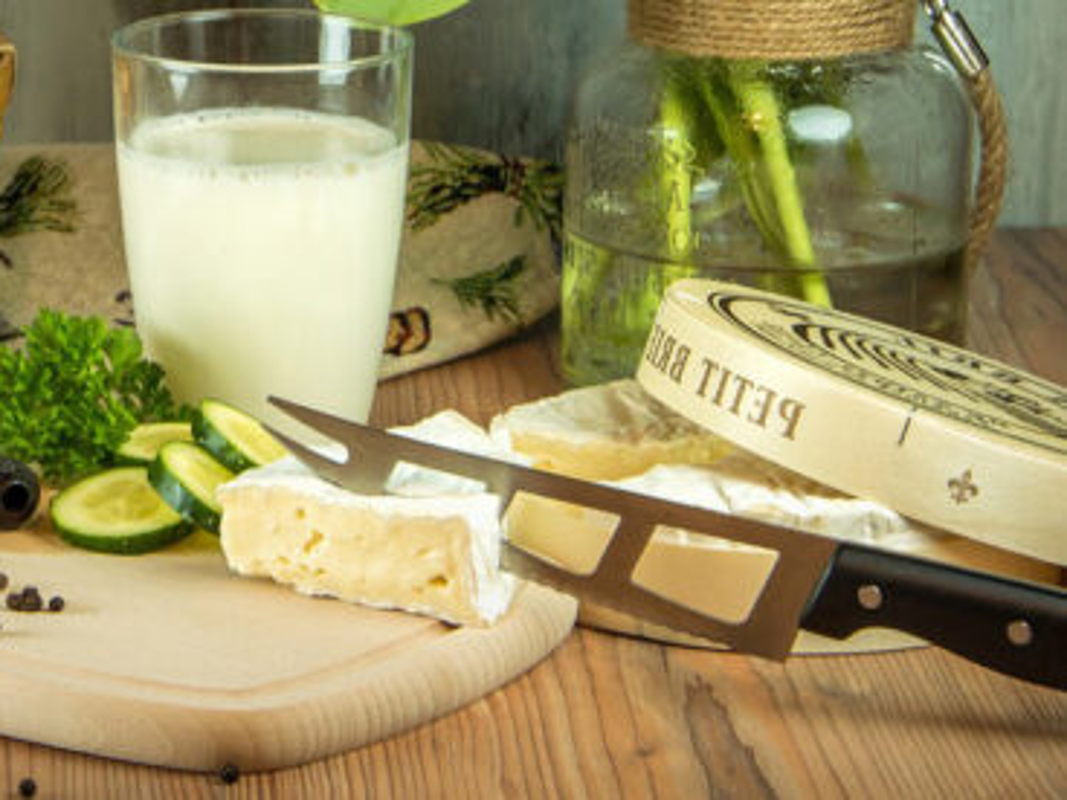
Q1. Can you estimate how wide the drinking glass near 262,201 actually is?
(1) 8 cm
(2) 13 cm
(3) 21 cm
(4) 35 cm
A1. 1

Q2. Next: the glass vase near 766,149 or the wedge of brie cheese near 375,534, which is closer to the camera?
(1) the wedge of brie cheese
(2) the glass vase
A2. 1

Q3. What's the camera's distance to the drinking glass near 262,201?
(1) 352 cm
(2) 177 cm
(3) 45 cm
(4) 89 cm
A3. 4

Q4. Please tell me how long the wedge of brie cheese near 375,534 is.
(1) 12 cm
(2) 2 cm
(3) 7 cm
(4) 4 cm
A4. 3

Q5. How much is the distance from the jute rope around vase near 813,39 to the glass vase near 766,149?
(1) 2 cm
(2) 3 cm
A5. 2

